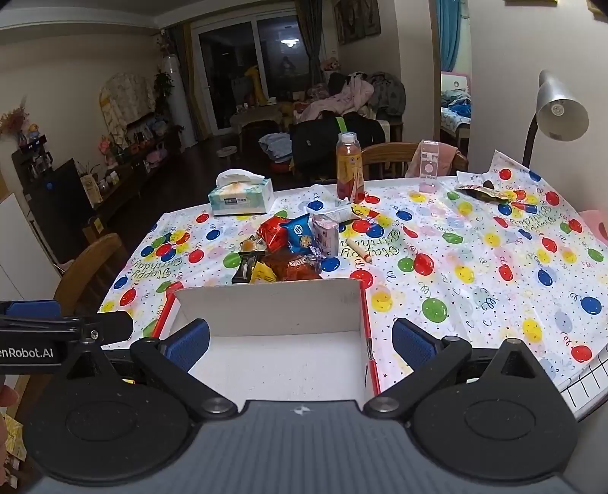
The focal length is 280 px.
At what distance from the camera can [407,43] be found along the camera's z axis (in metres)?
1.65

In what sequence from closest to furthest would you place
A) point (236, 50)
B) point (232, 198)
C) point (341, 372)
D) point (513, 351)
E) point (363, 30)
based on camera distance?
point (513, 351) < point (341, 372) < point (232, 198) < point (363, 30) < point (236, 50)

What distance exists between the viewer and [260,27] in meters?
3.71

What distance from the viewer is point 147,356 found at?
74 mm

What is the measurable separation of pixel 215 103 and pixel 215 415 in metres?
5.45

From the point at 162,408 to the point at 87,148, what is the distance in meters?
3.50

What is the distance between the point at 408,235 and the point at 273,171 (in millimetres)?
2406

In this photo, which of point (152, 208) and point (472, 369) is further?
point (152, 208)

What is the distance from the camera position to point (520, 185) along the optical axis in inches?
24.90

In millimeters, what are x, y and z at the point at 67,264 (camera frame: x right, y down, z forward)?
(-2040, 99, 1874)

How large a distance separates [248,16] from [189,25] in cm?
105.3

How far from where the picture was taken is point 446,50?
3.68 meters

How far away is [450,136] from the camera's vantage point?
121.67 inches

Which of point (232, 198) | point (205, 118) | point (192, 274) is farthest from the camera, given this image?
point (205, 118)

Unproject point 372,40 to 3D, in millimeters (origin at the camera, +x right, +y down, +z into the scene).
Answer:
(712, -2093, 2161)

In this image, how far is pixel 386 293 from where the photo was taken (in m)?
0.48

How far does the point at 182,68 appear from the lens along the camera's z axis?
3883 mm

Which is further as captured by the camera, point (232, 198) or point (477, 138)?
point (477, 138)

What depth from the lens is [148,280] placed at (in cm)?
58.5

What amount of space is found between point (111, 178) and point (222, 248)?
283.7 cm

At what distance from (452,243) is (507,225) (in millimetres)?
182

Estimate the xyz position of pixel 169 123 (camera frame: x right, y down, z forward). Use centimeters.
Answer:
(-219.8, -217.6, 405.9)

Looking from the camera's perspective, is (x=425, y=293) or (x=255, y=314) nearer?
(x=255, y=314)
